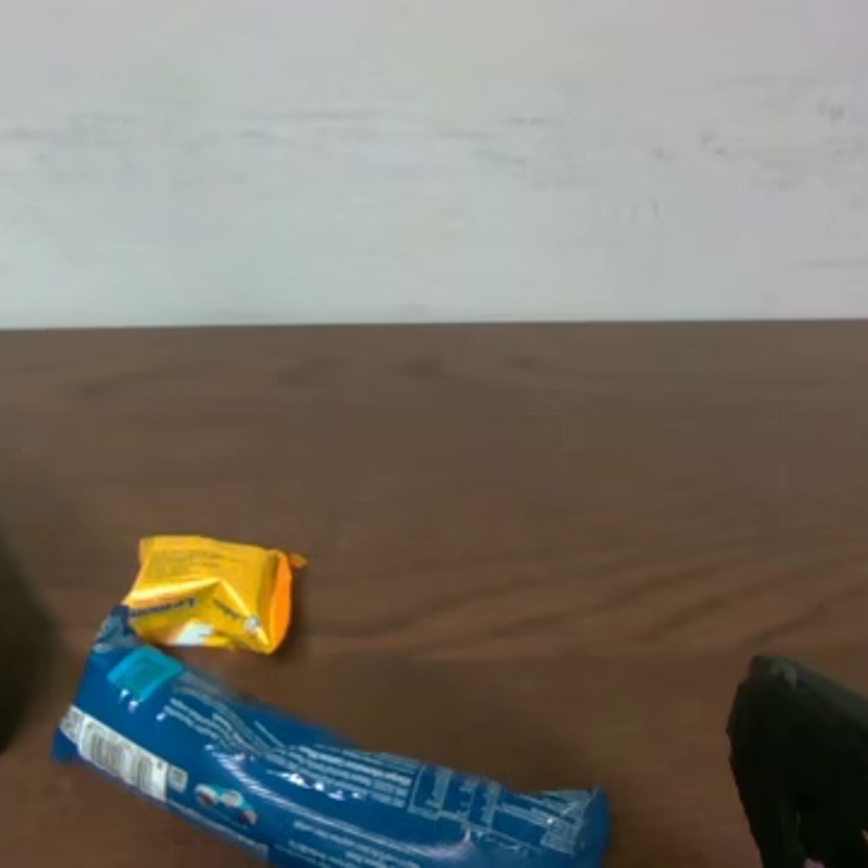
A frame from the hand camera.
(1) Would at least one of these be false in the camera view: 'the yellow packet near (206, 599) is right of the gripper', 'the gripper is left of the yellow packet near (206, 599)'?
Solution: yes
(2) Suppose the image were accidentally flipped top-to-bottom. On which side of centre would the yellow packet near (206, 599) then be, left or right?
Solution: left
